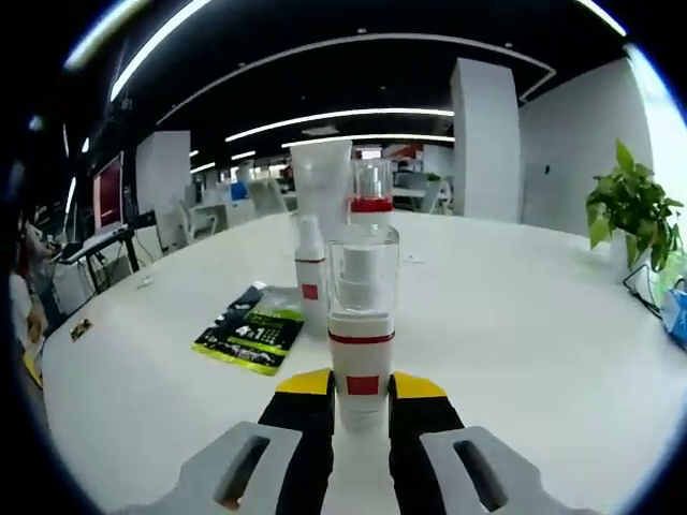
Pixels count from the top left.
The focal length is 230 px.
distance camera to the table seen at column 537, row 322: 0.214 meters
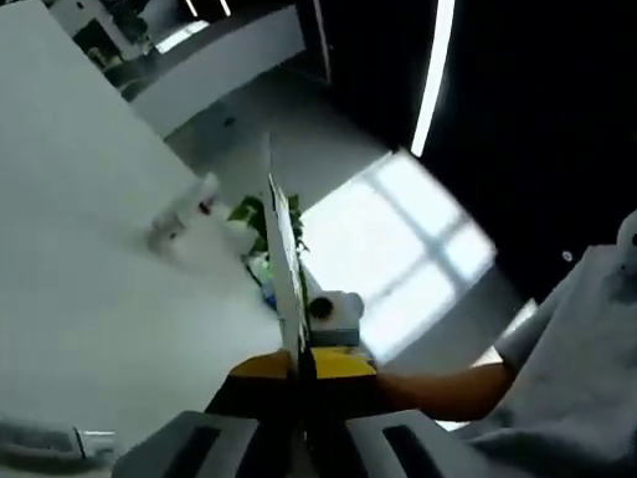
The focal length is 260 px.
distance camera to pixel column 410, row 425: 0.053 meters
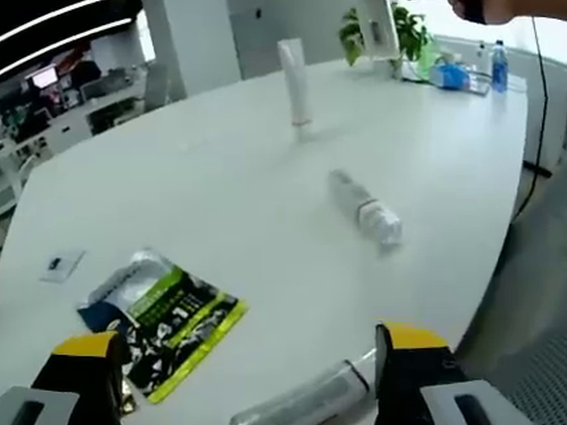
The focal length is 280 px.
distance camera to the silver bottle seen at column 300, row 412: 0.131 meters
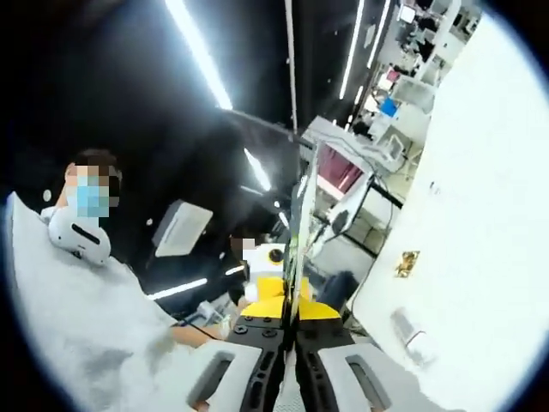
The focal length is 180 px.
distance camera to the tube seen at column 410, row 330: 0.153 meters
